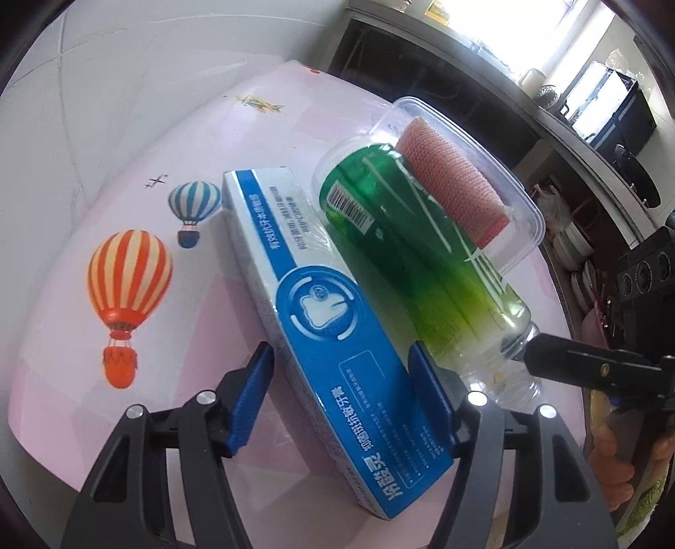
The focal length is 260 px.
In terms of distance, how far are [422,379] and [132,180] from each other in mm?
236

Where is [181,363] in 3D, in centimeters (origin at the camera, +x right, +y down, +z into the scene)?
(-7.8, 4.0, 10.9)

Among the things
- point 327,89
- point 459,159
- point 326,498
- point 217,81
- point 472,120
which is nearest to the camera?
point 326,498

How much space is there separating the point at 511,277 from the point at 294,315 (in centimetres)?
28.4

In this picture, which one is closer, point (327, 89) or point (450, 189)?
point (450, 189)

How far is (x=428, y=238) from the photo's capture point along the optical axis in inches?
5.13

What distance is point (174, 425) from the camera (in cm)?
6.6

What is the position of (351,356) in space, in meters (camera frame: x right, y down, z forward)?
(0.006, 0.030, 0.106)

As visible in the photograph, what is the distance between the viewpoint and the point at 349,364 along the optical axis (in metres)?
0.104

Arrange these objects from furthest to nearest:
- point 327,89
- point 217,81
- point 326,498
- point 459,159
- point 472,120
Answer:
point 472,120 → point 327,89 → point 217,81 → point 459,159 → point 326,498

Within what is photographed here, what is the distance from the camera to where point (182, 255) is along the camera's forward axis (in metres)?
0.137

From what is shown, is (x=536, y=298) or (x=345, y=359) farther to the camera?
(x=536, y=298)

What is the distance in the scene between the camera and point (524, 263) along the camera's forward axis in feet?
1.007

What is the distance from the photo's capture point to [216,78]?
262mm

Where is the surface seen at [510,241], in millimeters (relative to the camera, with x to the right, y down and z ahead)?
(121, -30, 148)

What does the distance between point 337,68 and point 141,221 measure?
1.408 meters

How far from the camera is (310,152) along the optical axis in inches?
9.40

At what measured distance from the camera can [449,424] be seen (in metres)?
0.069

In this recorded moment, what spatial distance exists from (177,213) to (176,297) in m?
0.064

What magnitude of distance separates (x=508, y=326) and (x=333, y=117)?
33.6 centimetres

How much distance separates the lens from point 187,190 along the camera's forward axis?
162 millimetres

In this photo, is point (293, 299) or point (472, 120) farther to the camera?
point (472, 120)

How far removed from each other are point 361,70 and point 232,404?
1.662 metres
